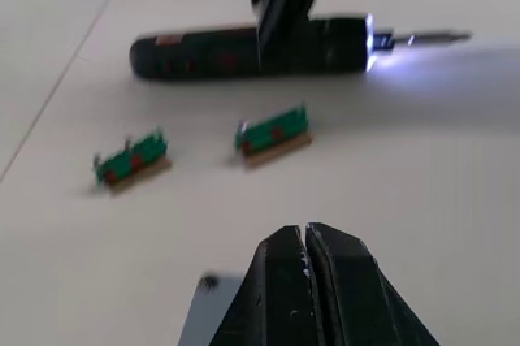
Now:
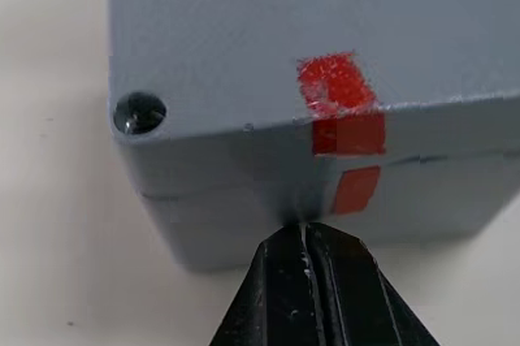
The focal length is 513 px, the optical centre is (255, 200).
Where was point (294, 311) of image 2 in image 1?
on the gripper
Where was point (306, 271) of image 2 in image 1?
on the gripper
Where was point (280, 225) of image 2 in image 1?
on the gripper
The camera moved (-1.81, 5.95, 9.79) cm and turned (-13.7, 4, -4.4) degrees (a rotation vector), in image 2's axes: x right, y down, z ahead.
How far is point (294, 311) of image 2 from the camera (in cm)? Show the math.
In image 1: it moves with the camera, so can't triangulate
Estimated depth: about 6.8 cm
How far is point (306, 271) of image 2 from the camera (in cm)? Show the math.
In image 1: it moves with the camera, so can't triangulate
Estimated depth: about 7.5 cm
